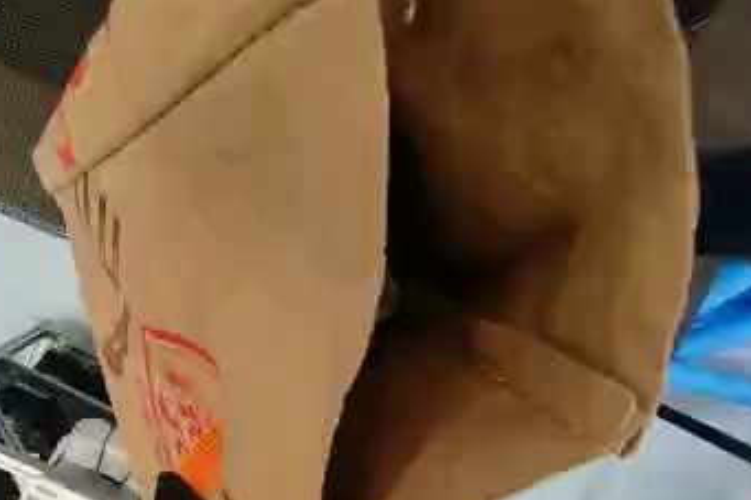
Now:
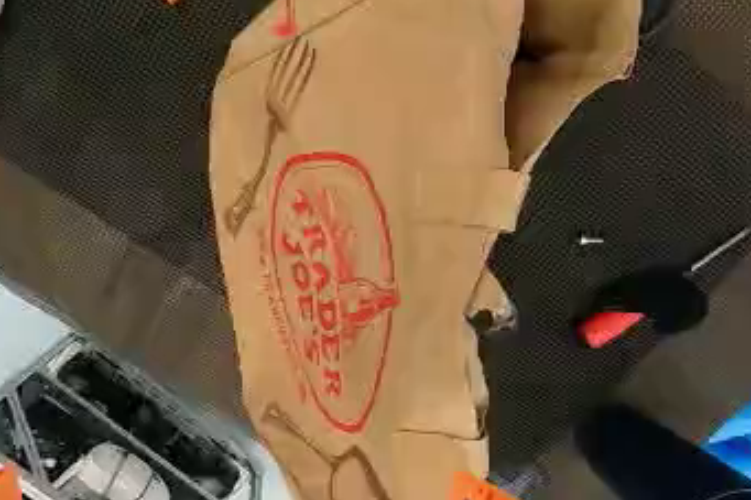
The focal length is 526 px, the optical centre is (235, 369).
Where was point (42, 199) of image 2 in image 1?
out of view
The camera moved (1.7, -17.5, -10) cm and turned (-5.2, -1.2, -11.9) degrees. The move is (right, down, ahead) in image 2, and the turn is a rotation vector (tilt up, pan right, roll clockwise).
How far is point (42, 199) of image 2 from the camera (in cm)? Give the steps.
Same point in image 1: out of view, so can't triangulate
Depth by eye ≈ 51.5 cm
